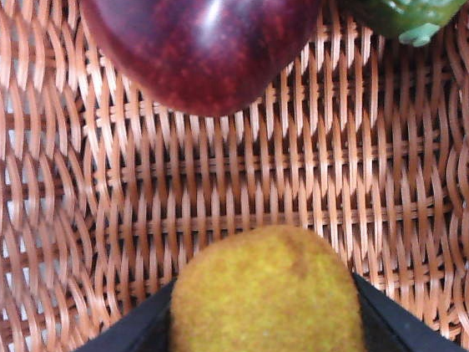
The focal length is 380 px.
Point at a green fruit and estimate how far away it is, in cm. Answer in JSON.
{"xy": [267, 316], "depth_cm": 8.7}
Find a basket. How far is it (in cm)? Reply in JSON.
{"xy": [385, 146], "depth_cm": 13.3}
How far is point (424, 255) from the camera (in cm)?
13.5
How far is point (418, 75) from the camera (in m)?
0.131
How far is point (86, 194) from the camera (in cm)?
13.6
